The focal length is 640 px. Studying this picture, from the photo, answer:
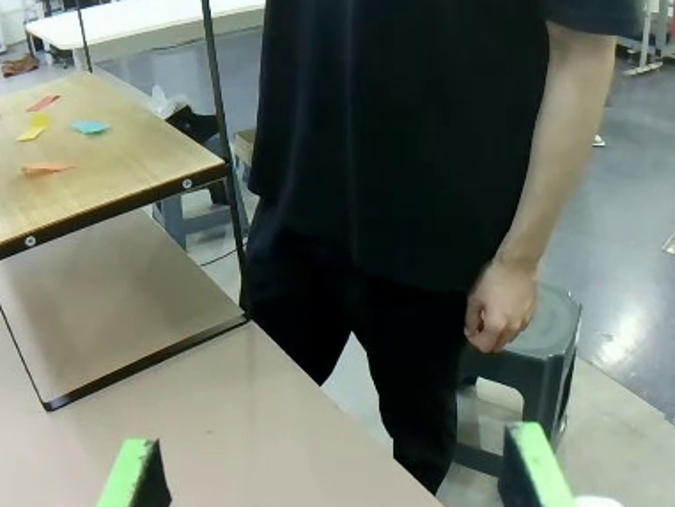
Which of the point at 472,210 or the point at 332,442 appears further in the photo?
the point at 472,210

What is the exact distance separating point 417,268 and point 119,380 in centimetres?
32.4

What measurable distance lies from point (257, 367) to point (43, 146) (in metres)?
0.292

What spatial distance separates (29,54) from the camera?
5.350 m

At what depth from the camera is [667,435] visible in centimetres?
146.7

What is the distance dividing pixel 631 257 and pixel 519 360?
121.2 centimetres

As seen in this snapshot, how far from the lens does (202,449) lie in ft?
1.509

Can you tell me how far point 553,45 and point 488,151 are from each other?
0.390 feet

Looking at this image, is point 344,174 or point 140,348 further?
point 344,174

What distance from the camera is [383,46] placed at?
1.850 feet

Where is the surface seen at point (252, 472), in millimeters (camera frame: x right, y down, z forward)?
(-61, 158, 441)

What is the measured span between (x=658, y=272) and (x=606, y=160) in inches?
36.54

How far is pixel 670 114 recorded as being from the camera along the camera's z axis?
3.387m

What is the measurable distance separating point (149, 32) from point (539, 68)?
147.5 centimetres

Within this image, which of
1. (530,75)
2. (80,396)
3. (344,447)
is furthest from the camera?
(530,75)

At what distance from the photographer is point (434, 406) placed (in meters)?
0.890

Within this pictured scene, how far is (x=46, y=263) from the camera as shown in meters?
0.686

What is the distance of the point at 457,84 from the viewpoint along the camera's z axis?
0.559 m

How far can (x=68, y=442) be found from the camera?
18.23 inches

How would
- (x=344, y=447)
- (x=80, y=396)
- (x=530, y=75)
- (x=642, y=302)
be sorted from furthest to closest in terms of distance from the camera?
(x=642, y=302) > (x=530, y=75) > (x=80, y=396) > (x=344, y=447)

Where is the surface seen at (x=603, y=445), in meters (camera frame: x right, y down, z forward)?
(0.673, 0.480, 1.466)

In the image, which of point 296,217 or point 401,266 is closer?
point 401,266

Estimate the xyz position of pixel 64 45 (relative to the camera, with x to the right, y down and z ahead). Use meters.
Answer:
(-0.790, -0.612, 1.678)
